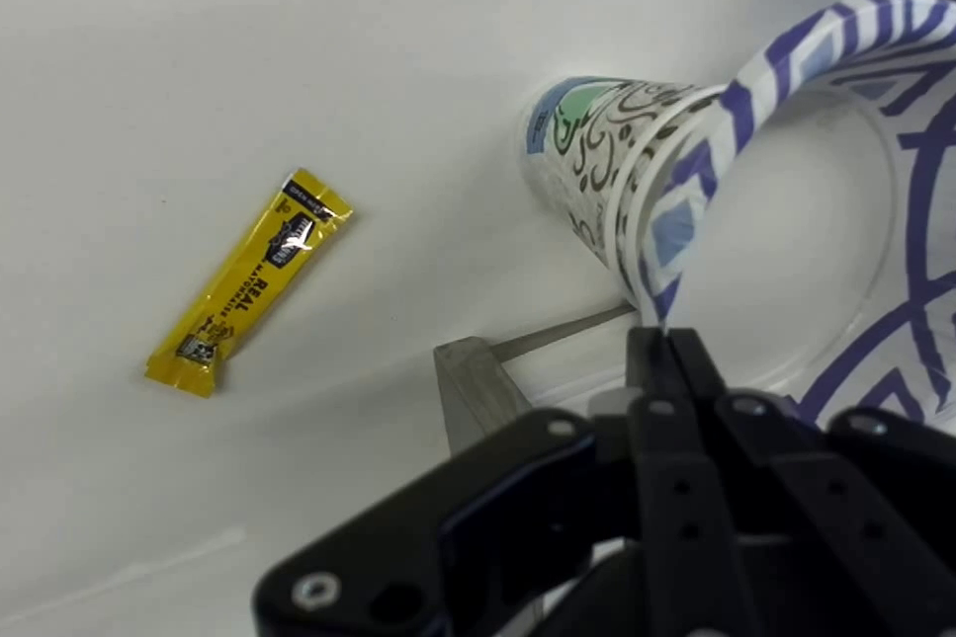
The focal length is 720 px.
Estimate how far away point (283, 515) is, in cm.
36.6
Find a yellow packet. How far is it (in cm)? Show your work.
Position in the image: (244, 286)
Opposite edges: (170, 385), (327, 186)
Size in pixels = √((327 - 170)² + (385 - 186)²) = 253 px
Physical size ≈ 10.9 cm
Depth = focal length × physical size / size in pixels = 720 × 10.9 / 253 = 31.0 cm
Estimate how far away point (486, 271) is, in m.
0.357
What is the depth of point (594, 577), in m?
0.091
